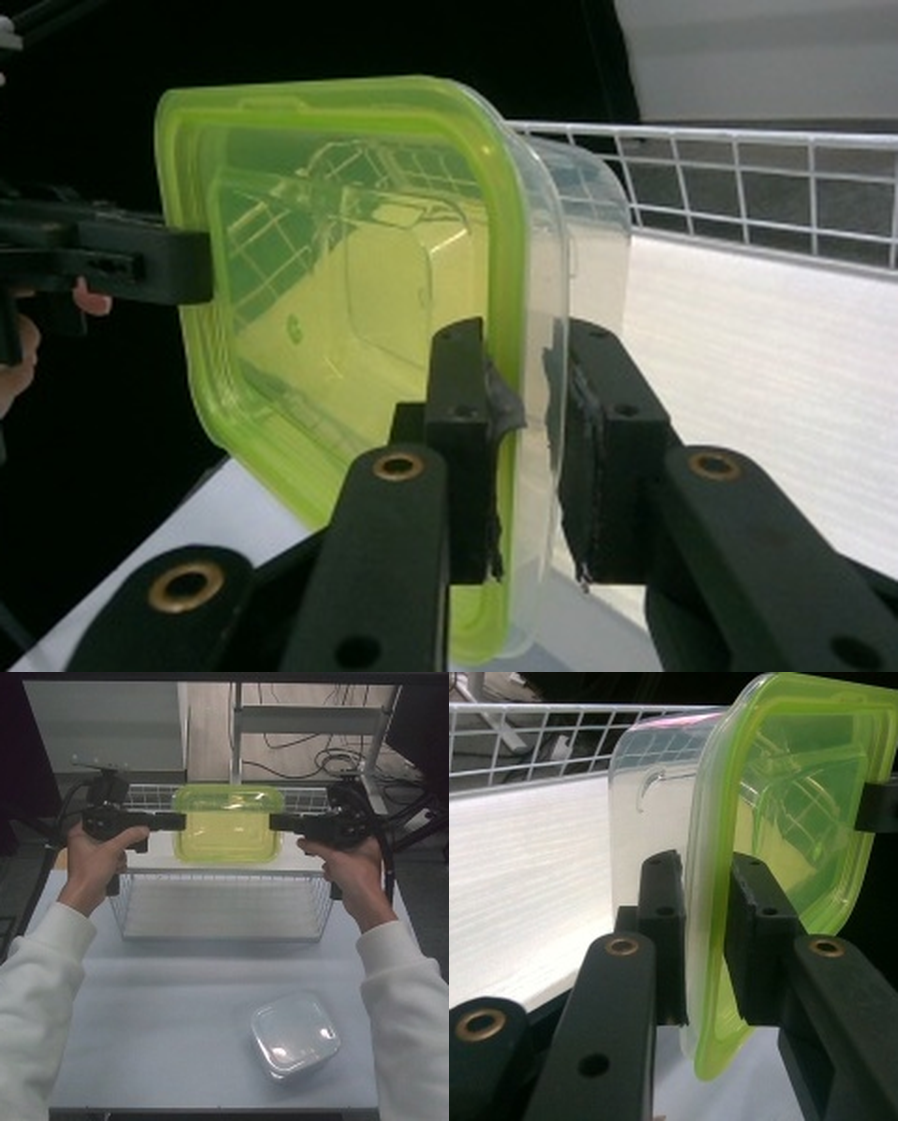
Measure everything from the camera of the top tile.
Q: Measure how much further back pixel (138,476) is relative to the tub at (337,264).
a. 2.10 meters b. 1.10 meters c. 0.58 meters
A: b.
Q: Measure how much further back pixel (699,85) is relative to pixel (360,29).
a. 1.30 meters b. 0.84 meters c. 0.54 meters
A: c.
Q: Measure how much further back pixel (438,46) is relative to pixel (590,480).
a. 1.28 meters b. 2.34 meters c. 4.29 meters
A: a.
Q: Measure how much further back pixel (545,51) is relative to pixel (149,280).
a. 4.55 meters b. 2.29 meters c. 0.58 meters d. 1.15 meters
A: d.
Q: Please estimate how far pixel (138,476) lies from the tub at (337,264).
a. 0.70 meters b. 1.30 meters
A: b.
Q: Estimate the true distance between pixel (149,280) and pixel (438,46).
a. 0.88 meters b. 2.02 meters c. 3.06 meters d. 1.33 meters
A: d.
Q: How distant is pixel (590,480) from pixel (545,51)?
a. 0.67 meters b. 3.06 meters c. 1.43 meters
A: c.
